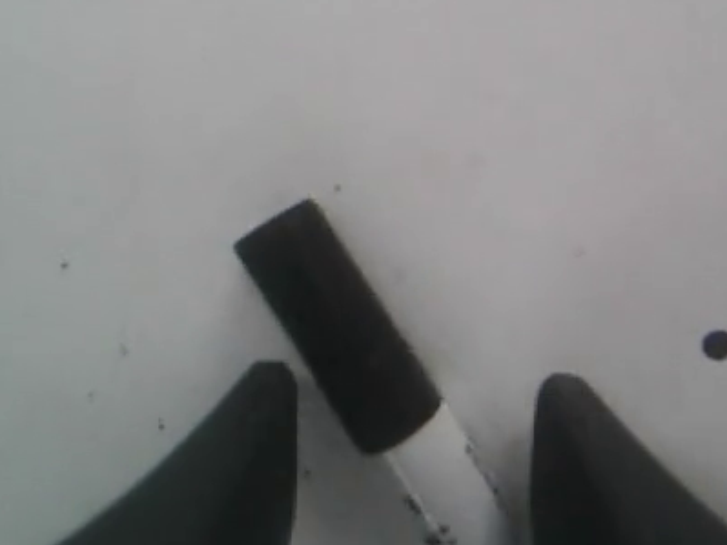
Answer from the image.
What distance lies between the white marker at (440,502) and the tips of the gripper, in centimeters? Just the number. 0.9
